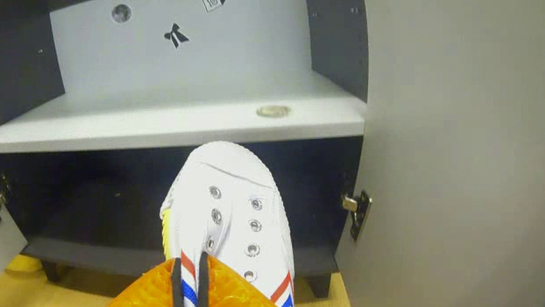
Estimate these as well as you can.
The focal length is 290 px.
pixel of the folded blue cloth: Not in the image.
the cabinet at (171, 126) camera range: 249 millimeters.
